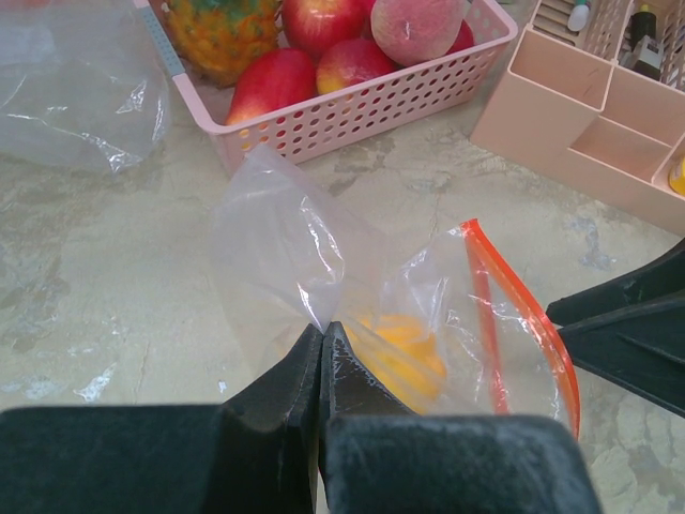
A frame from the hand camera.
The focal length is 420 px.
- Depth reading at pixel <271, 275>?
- 17.1 cm
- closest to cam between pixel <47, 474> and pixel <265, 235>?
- pixel <47, 474>
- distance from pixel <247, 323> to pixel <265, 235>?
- 15.9 cm
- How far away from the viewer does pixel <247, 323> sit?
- 31.4 cm
